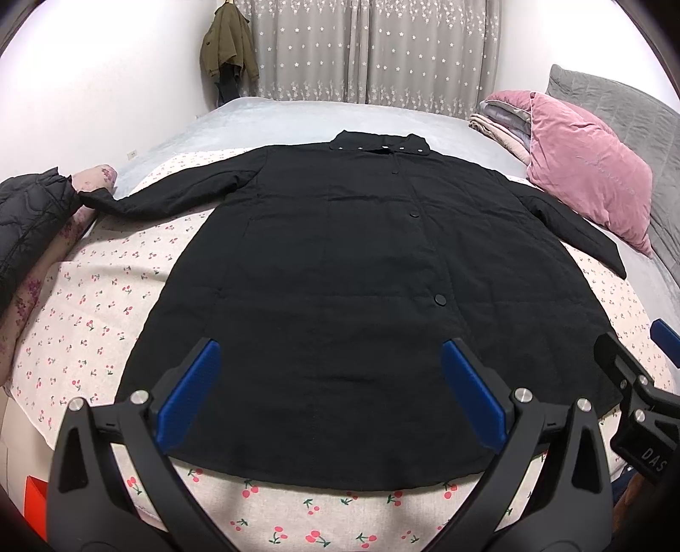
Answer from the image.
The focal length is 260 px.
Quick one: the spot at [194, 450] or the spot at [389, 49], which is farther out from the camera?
The spot at [389, 49]
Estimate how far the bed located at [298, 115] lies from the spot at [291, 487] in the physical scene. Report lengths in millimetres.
1157mm
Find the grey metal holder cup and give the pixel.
Not visible
